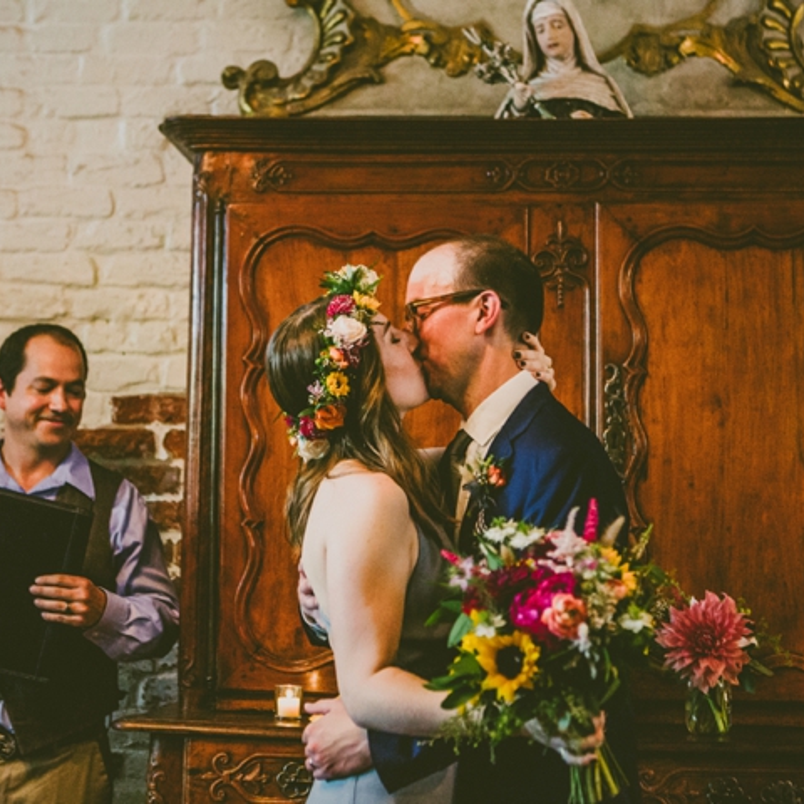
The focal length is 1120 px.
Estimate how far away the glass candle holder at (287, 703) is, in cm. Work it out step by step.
Edge pixels: (288, 683), (288, 723)
Real size ≈ 10.3 cm
Size in the image = 723 - 683 = 40 px
Depth = focal length · real size / size in the image = 1120 · 10.3 / 40 = 288.4 cm
